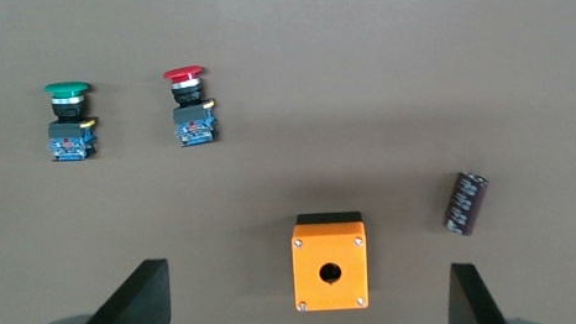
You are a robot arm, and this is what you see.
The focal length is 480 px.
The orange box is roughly 7 cm across.
